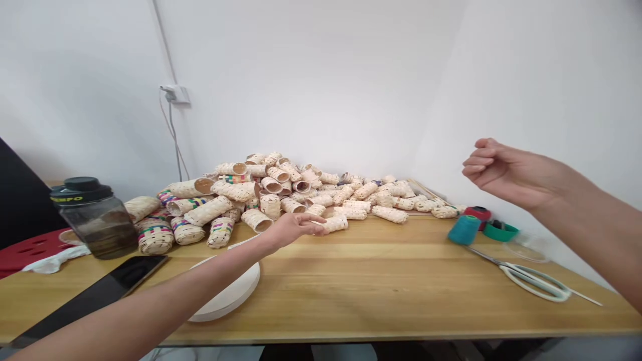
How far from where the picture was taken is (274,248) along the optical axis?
0.251 metres

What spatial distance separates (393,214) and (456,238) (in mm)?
177

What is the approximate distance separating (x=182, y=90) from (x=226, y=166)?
1.767 ft

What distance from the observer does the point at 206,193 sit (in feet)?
1.802

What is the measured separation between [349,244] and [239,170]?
0.510m

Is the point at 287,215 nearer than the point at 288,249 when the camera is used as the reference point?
Yes

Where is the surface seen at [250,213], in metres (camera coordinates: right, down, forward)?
(-0.215, 0.133, 0.496)

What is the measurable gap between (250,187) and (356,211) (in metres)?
0.390

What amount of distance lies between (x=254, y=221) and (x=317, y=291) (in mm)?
272

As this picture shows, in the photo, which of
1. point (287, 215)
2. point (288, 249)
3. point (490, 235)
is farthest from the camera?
point (490, 235)

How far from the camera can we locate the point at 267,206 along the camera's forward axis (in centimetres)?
51.8

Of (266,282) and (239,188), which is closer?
(266,282)

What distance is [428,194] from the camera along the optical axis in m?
0.725

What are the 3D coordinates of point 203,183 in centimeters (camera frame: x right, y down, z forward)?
(-41.5, 1.1, 56.8)

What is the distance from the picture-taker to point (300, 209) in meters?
0.599

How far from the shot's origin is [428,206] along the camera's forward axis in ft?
2.046

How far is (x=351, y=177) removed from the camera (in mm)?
869

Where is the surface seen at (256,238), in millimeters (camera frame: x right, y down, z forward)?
(-97, 117, 245)

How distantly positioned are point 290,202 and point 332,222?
183 millimetres

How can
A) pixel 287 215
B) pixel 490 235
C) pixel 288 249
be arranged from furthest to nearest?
pixel 490 235
pixel 288 249
pixel 287 215

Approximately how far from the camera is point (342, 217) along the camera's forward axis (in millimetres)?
494

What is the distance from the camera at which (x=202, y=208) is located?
0.456 metres

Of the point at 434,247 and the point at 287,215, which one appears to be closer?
the point at 287,215
